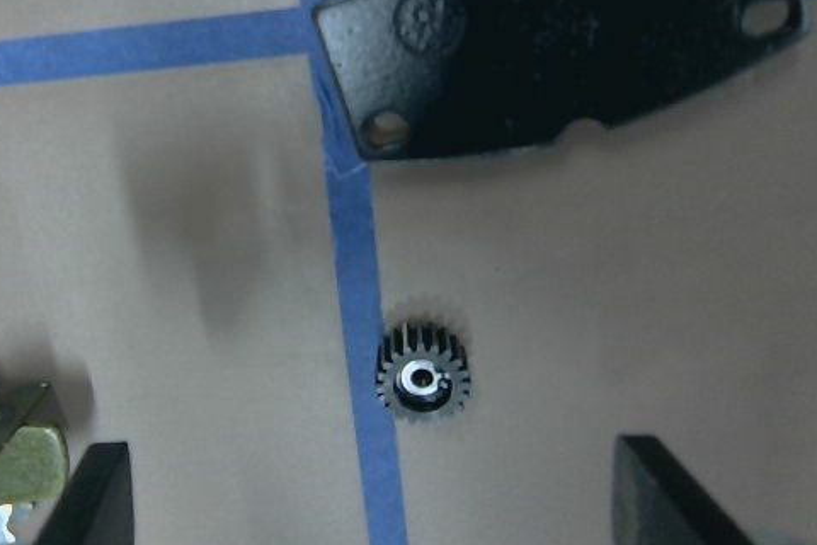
Prompt: Would a person facing the camera need to reach to their left to get the flat black rectangular plate seen at 572,16?
A. no
B. yes
Response: B

Prompt: If the robot grabbed at the view's centre and missed the flat black rectangular plate seen at 572,16, which way should the next attempt move, left or right?
A. right
B. left
Response: A

